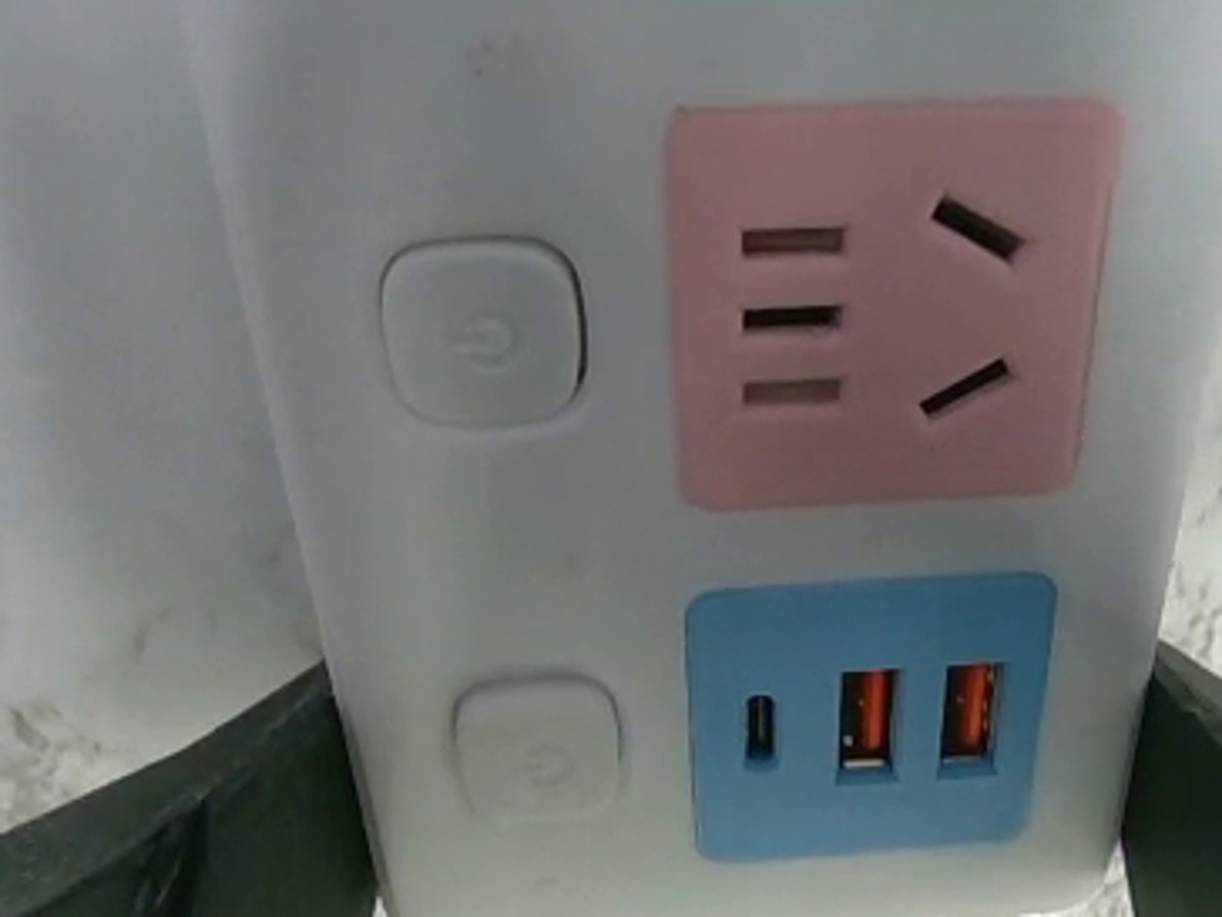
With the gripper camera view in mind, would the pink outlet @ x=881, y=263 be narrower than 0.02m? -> No
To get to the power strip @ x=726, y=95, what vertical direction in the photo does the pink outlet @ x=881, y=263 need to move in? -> up
